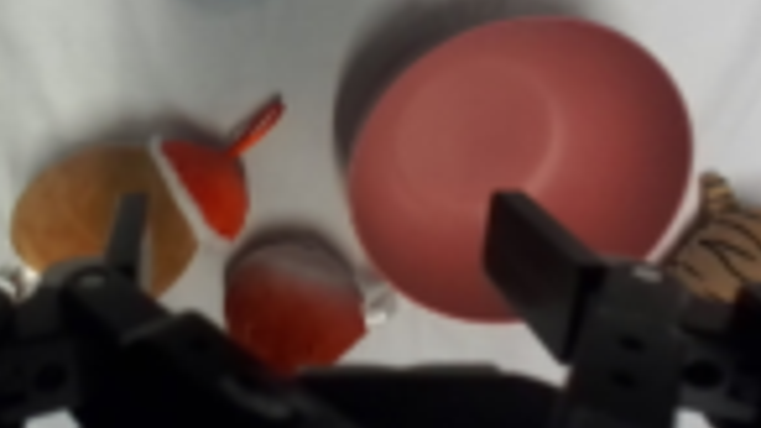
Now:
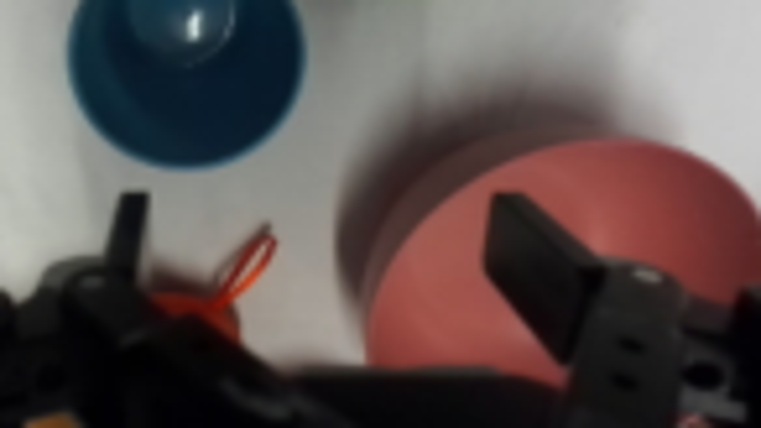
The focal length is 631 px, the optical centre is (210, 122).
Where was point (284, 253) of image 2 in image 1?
[289, 116]
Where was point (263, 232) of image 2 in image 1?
[274, 101]
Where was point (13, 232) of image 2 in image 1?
[66, 77]
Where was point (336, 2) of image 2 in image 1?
out of view
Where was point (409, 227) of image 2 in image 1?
[393, 81]
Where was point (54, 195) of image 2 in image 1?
[104, 48]
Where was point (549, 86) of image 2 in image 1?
out of view
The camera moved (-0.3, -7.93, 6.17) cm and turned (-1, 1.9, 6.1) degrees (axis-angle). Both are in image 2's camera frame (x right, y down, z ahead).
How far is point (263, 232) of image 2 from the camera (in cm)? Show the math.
Match in image 1: (274, 101)
Lens distortion: small
Corrected for the turn = (274, 101) rotated by (1, -1.9, -6.1) degrees = (250, 84)
Shift in y = 84 - 232 = -148 px
Pixels from centre = 84 - 122 = -38 px
Depth = (focal length × move down - pixels from centre × move ahead) / shift = (631 × (-7.93) - (-38) × 6.17) / (-148) = (-5003.83 - (-234.46)) / (-148) = -4769.37 / (-148) = 32.2 cm
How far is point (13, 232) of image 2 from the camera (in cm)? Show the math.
Match in image 1: (66, 77)
Lens distortion: small
Corrected for the turn = (66, 77) rotated by (1, -1.9, -6.1) degrees = (39, 82)
Shift in y = 82 - 232 = -150 px
Pixels from centre = 82 - 122 = -40 px
Depth = (focal length × move down - pixels from centre × move ahead) / shift = (631 × (-7.93) - (-40) × 6.17) / (-150) = (-5003.83 - (-246.8)) / (-150) = -4757.03 / (-150) = 31.7 cm
